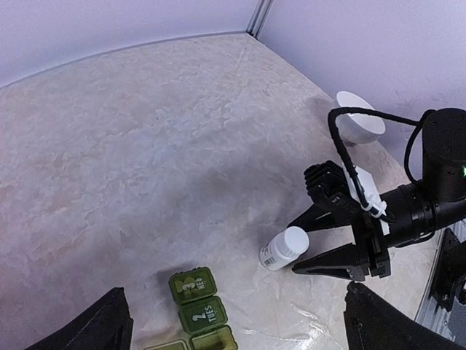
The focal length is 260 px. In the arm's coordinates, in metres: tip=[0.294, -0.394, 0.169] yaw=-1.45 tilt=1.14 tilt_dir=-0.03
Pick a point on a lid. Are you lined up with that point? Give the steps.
Lid: pixel (201, 316)
Spot straight below the gripper: (189, 326)
Error right in the picture: about 0.010 m
Error up in the picture: about 0.009 m
Picture right, in the arm's axes = (cos(yaw), sin(yaw)) = (cos(-1.45), sin(-1.45)) = (0.121, -0.993)
Picture up, in the arm's axes = (-sin(yaw), cos(yaw)) = (0.993, 0.121)
Move = error right * picture right + error up * picture up = 0.010 * (0.121, -0.993) + 0.009 * (0.993, 0.121) = (0.010, -0.009) m
Target = tip + move = (0.294, -0.394) + (0.010, -0.009) = (0.304, -0.403) m
Length of the move = sqrt(0.010^2 + (-0.009)^2) = 0.013 m
Lined up (within 0.02 m)? 0.013 < 0.02, so yes
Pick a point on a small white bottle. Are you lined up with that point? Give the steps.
Small white bottle: pixel (285, 248)
Spot straight below the gripper: (189, 326)
Error right in the picture: about 0.084 m
Error up in the picture: about 0.072 m
Picture right, in the arm's axes = (cos(yaw), sin(yaw)) = (cos(-1.45), sin(-1.45)) = (0.121, -0.993)
Picture up, in the arm's axes = (-sin(yaw), cos(yaw)) = (0.993, 0.121)
Move = error right * picture right + error up * picture up = 0.084 * (0.121, -0.993) + 0.072 * (0.993, 0.121) = (0.082, -0.075) m
Target = tip + move = (0.294, -0.394) + (0.082, -0.075) = (0.376, -0.469) m
Length of the move = sqrt(0.082^2 + (-0.075)^2) = 0.111 m
Lined up (within 0.02 m)? 0.111 >= 0.02, so no
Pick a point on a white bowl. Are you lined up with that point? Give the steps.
White bowl: pixel (358, 129)
Spot straight below the gripper: (189, 326)
Error right in the picture: about 0.263 m
Error up in the picture: about 0.296 m
Picture right, in the arm's axes = (cos(yaw), sin(yaw)) = (cos(-1.45), sin(-1.45)) = (0.121, -0.993)
Picture up, in the arm's axes = (-sin(yaw), cos(yaw)) = (0.993, 0.121)
Move = error right * picture right + error up * picture up = 0.263 * (0.121, -0.993) + 0.296 * (0.993, 0.121) = (0.326, -0.225) m
Target = tip + move = (0.294, -0.394) + (0.326, -0.225) = (0.620, -0.619) m
Length of the move = sqrt(0.326^2 + (-0.225)^2) = 0.396 m
Lined up (within 0.02 m)? 0.396 >= 0.02, so no
